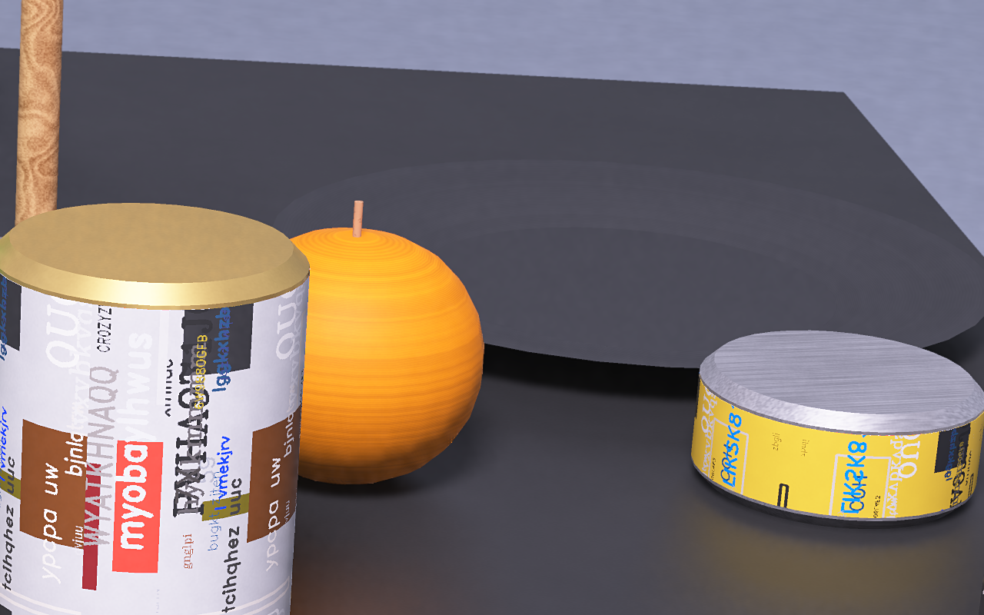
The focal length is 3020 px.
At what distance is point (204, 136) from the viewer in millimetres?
1246

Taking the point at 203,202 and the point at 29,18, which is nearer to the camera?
the point at 29,18

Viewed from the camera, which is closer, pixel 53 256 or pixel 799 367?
pixel 53 256

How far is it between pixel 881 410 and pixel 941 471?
1.03 inches

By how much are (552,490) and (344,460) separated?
69 millimetres

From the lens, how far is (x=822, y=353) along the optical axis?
2.983 feet

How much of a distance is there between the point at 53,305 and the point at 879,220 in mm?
524

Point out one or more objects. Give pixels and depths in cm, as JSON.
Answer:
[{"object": "can", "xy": [838, 429], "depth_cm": 85.6}]

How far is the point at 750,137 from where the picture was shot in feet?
4.317

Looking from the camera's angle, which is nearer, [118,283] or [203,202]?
[118,283]

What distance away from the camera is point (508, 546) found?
83.6cm

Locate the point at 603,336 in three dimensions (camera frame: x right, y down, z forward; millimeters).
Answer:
(37, 10, 1012)

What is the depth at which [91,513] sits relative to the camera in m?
0.686

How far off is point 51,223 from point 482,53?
13.115ft

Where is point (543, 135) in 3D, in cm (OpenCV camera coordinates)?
(2.2, -7.3, 129.1)

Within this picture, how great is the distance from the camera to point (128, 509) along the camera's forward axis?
0.685m

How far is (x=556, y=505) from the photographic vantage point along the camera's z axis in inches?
34.20

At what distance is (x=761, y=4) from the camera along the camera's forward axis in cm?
523.5
